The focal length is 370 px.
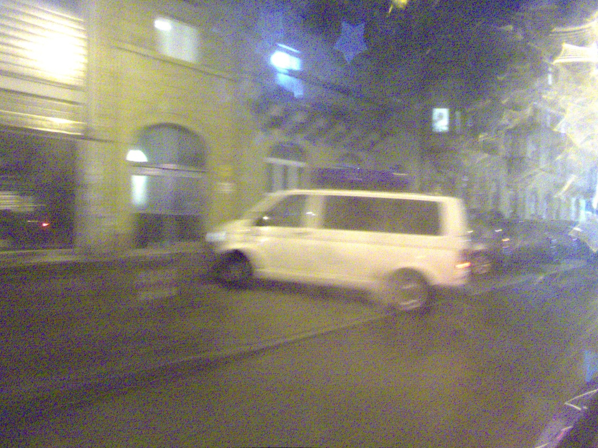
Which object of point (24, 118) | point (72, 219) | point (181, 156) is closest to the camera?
point (24, 118)

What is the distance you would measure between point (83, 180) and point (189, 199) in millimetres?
3024

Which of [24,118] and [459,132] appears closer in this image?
[24,118]

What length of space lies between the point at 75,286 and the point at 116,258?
3273 millimetres

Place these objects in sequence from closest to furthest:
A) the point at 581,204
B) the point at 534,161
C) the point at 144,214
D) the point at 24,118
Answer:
1. the point at 24,118
2. the point at 144,214
3. the point at 534,161
4. the point at 581,204

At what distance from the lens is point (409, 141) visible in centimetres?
1853

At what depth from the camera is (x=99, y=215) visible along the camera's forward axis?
926 cm

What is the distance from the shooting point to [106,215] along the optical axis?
321 inches

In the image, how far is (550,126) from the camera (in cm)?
3269

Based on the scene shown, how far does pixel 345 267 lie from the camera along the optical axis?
6370 mm

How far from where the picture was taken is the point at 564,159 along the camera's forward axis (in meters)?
35.5

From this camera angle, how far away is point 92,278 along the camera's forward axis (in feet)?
22.3

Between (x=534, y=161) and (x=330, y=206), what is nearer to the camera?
(x=330, y=206)

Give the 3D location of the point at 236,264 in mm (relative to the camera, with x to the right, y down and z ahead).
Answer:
(-1171, 725, 6825)

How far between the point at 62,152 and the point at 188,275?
15.4 feet

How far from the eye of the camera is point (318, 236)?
646 cm

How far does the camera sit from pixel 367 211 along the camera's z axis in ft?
20.9

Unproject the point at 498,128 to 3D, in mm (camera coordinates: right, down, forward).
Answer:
(13547, -6305, 26022)

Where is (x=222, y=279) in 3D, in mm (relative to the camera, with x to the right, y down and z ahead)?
(-1579, 1090, 7532)

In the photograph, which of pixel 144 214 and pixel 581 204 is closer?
pixel 144 214

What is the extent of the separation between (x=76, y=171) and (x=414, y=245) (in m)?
8.29

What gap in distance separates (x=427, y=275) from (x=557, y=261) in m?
10.8

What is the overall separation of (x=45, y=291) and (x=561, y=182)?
3936 centimetres
